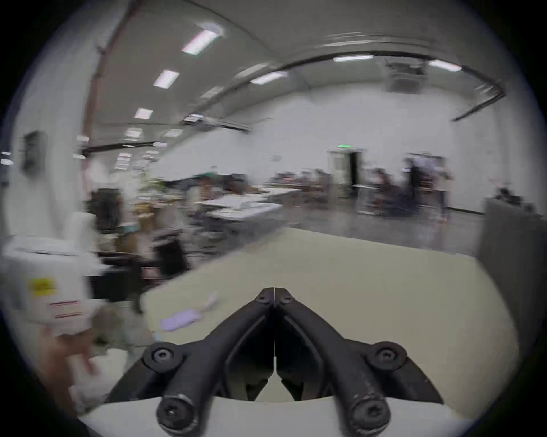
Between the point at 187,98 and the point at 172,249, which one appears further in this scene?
the point at 187,98

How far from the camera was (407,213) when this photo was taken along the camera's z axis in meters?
3.638

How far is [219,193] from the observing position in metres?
2.326

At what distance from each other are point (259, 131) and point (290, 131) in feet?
6.531

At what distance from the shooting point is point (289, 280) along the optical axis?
0.837 meters

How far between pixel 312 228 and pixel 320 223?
38.9 cm

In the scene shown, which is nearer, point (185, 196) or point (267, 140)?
point (185, 196)

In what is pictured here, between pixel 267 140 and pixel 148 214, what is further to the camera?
pixel 267 140

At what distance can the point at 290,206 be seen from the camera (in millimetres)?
5474

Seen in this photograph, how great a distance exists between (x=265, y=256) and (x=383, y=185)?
148.35 inches

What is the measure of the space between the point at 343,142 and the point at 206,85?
20.222 feet

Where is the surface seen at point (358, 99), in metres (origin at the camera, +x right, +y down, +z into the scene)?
(3.607, -5.058, 5.027)

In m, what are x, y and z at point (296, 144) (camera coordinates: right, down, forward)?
(1.126, -3.597, 7.285)

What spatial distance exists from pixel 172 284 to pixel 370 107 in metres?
7.928

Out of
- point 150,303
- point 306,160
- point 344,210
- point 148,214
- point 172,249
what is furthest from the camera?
point 306,160

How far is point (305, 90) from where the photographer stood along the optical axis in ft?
18.222

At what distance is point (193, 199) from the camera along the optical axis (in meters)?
2.608

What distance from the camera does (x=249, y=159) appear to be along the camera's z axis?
9.177 meters

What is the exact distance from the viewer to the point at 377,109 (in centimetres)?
474.2

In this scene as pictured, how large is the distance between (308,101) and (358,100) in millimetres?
2364

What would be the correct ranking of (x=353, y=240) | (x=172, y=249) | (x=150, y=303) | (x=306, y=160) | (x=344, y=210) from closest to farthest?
(x=150, y=303) < (x=353, y=240) < (x=172, y=249) < (x=344, y=210) < (x=306, y=160)

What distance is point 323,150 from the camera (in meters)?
6.645

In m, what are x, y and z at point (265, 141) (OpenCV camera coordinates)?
(-0.410, -4.224, 8.210)
